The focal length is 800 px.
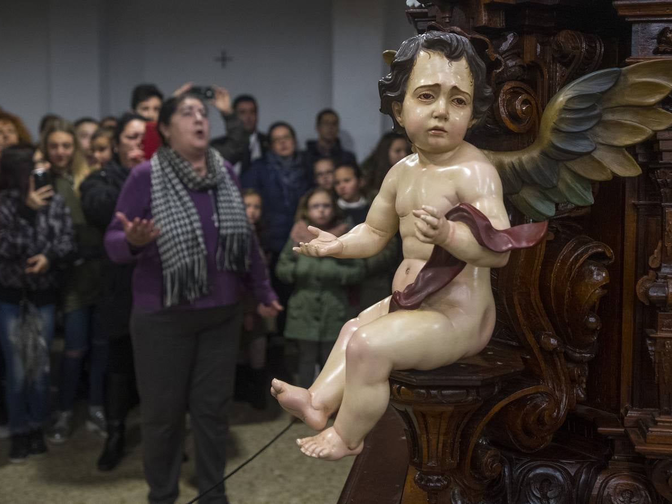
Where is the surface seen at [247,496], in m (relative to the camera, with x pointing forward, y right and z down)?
(3.38, -0.37, 1.03)

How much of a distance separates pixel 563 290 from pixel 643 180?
268 millimetres

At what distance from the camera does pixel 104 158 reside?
4654 millimetres

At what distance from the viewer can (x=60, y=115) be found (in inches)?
284

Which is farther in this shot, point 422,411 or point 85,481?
point 85,481

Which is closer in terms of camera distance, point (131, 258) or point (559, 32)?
point (559, 32)

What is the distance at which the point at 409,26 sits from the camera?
271 inches

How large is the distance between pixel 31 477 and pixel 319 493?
134cm

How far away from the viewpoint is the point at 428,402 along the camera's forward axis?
4.48ft

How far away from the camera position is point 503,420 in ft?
5.26

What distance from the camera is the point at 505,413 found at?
160cm

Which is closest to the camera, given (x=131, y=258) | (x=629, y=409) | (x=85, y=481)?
(x=629, y=409)

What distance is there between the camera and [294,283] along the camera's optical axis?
4675 mm

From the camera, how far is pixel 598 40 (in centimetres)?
168

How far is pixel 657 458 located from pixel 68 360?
10.6ft

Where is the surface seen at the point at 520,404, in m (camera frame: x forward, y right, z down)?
(1.58, 0.36, 0.30)

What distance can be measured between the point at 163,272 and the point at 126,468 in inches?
55.0

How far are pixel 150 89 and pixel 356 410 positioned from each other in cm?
348

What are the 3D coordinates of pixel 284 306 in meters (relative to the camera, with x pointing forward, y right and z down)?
(5.00, -0.32, 0.34)

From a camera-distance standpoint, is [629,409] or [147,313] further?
[147,313]

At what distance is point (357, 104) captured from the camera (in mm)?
6699

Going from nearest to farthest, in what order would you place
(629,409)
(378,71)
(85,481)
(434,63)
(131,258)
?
(434,63) < (629,409) < (131,258) < (85,481) < (378,71)

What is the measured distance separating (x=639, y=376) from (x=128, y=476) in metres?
2.69
